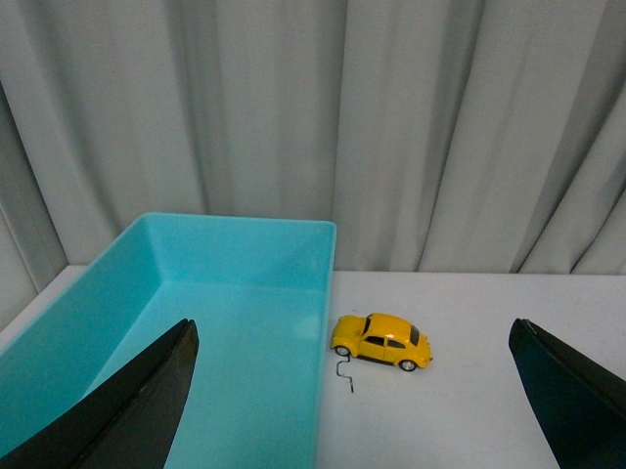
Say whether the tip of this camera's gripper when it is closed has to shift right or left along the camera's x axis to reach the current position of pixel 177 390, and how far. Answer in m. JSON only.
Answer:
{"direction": "left", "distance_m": 0.039}

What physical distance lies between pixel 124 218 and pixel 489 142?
464 mm

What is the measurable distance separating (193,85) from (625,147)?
48.8 centimetres

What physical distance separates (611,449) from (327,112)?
0.41 metres

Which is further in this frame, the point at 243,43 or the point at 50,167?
the point at 50,167

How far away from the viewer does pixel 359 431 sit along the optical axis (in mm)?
347

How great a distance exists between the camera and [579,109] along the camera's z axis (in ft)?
1.41

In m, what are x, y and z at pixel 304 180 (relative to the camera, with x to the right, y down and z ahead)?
(-0.010, -0.074, 0.480)

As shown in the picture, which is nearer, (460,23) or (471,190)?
(460,23)

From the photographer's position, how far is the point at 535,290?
525 millimetres

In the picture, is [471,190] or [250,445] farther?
[471,190]

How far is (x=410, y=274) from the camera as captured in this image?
1.802 feet

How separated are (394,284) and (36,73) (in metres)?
0.48

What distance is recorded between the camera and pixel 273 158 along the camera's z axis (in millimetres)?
459

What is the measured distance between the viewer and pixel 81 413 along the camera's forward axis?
6.7cm

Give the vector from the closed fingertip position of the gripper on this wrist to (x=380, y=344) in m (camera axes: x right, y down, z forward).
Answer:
(0.060, 0.085, 0.296)

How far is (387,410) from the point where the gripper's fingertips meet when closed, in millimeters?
304

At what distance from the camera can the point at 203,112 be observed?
44.1 centimetres

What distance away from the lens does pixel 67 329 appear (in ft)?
1.15

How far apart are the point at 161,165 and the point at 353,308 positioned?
0.945 feet

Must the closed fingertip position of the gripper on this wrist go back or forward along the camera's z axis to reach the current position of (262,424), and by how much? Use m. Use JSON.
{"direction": "forward", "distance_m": 0.247}

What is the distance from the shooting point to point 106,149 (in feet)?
1.53

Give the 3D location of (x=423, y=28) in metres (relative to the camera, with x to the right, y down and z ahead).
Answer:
(0.109, -0.208, 0.381)

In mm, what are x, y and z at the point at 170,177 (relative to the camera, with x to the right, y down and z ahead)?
(-171, -76, 469)

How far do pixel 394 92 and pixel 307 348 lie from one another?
0.29 meters
